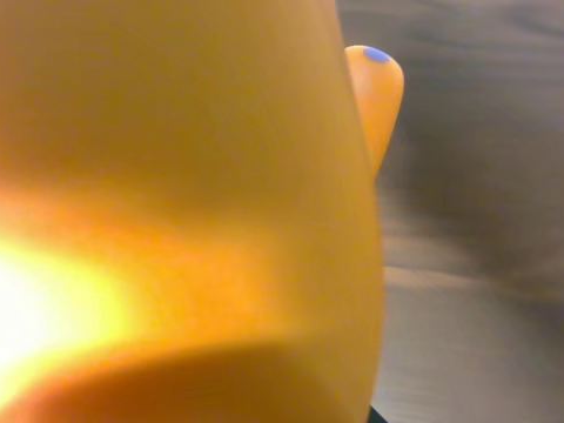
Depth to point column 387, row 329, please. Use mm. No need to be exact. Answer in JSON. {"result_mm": 322}
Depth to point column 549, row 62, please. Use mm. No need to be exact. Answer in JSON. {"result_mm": 368}
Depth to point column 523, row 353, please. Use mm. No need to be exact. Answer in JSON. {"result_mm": 307}
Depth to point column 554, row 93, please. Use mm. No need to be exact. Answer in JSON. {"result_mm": 360}
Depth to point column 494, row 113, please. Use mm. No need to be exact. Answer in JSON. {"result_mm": 362}
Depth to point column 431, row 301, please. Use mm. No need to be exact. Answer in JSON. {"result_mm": 324}
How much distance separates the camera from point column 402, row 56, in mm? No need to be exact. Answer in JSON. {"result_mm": 388}
